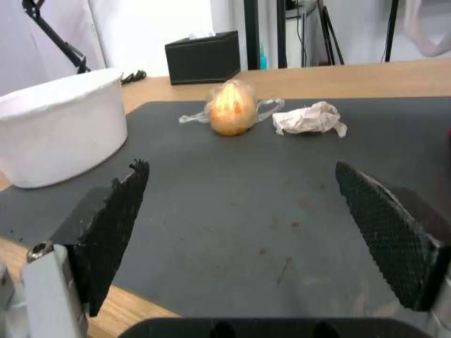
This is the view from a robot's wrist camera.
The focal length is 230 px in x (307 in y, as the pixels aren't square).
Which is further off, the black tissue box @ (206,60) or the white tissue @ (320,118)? black tissue box
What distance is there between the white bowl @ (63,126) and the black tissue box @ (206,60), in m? 0.438
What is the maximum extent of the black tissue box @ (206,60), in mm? 223
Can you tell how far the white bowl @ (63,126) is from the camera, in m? 0.313
